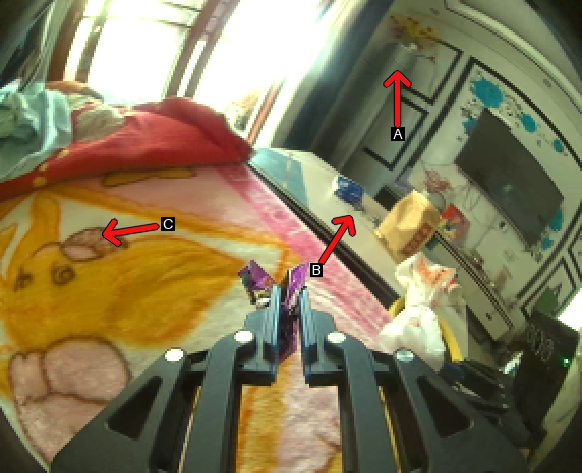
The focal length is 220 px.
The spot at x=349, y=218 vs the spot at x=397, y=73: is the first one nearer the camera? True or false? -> true
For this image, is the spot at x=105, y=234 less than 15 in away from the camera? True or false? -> true
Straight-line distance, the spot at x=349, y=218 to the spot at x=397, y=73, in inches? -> 71.4 in
